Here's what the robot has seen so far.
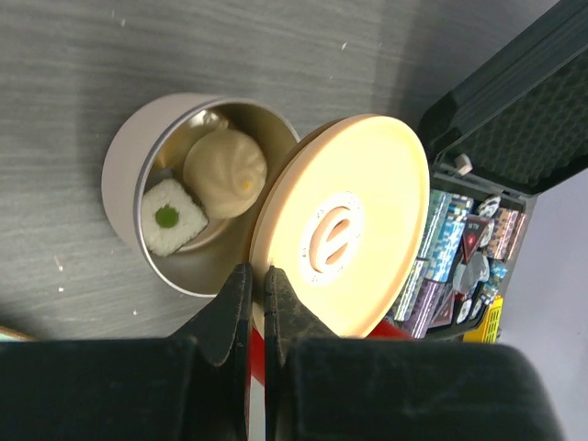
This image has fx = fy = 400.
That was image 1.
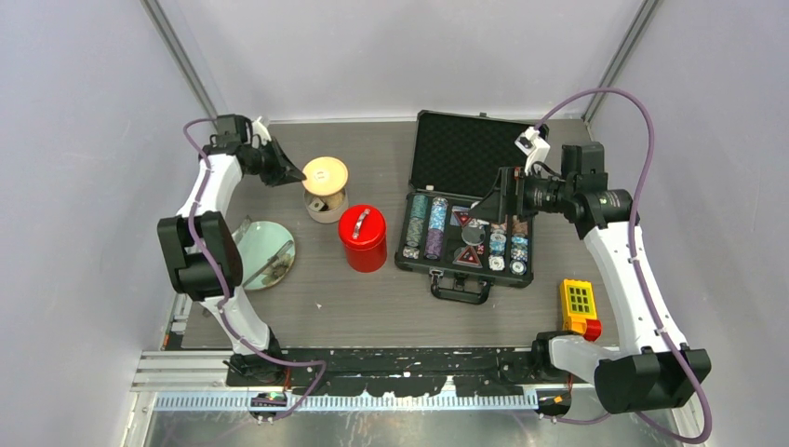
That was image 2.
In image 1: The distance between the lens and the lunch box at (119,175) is 0.202 metres.
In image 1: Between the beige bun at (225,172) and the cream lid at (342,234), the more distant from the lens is the beige bun.
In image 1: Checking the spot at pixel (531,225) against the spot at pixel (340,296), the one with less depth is the spot at pixel (340,296).
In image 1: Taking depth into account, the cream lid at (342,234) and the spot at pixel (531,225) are 0.839 metres apart.
